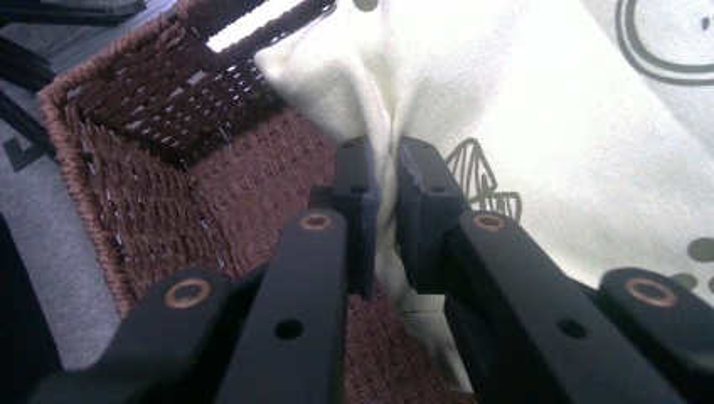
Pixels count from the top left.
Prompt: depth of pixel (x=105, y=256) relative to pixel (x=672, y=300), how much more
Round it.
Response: Approx. 11 cm

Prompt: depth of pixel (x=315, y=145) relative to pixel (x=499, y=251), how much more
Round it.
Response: Approx. 22 cm

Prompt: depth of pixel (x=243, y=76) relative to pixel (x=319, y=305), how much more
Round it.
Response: Approx. 21 cm

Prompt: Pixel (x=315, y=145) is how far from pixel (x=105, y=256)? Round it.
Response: Approx. 16 cm

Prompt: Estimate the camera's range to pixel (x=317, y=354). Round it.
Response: Approx. 5 cm

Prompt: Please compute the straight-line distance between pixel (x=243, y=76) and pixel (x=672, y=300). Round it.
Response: Approx. 27 cm

